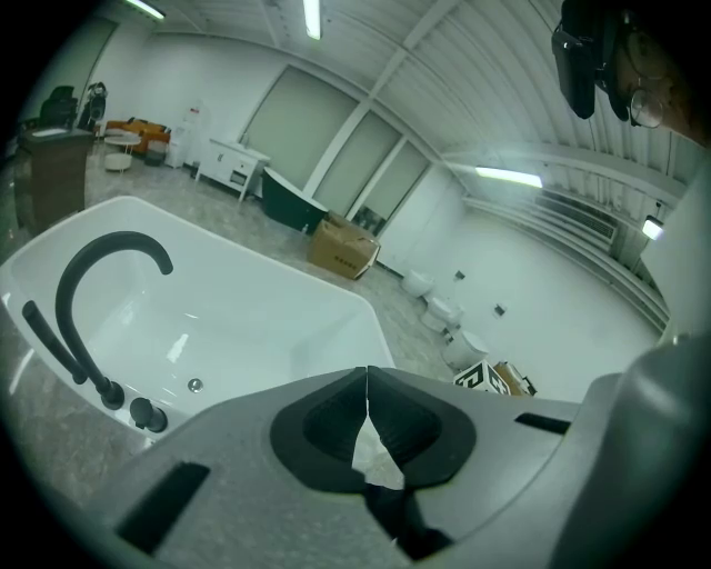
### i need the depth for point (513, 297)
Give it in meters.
2.22 metres

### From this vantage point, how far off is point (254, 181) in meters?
2.40 metres

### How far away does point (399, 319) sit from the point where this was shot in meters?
2.34 metres

